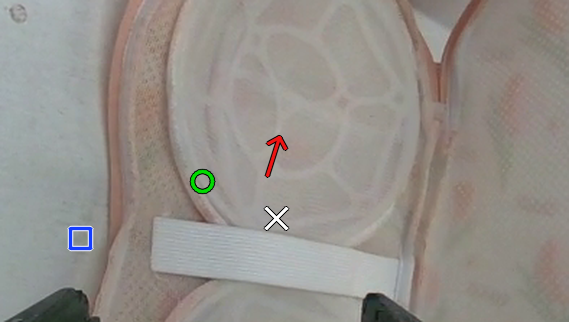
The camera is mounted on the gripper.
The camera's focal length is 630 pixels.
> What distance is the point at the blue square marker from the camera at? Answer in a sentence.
The camera is 235 millimetres from the point at the blue square marker.
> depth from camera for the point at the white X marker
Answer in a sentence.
Its depth is about 283 millimetres.
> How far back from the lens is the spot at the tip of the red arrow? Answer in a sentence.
The spot at the tip of the red arrow sits about 295 millimetres away.
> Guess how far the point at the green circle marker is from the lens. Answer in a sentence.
It's 267 millimetres away.
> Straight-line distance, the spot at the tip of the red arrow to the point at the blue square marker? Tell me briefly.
Roughly 105 millimetres in a straight line.
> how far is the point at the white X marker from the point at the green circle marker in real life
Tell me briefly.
About 39 millimetres, straight-line.
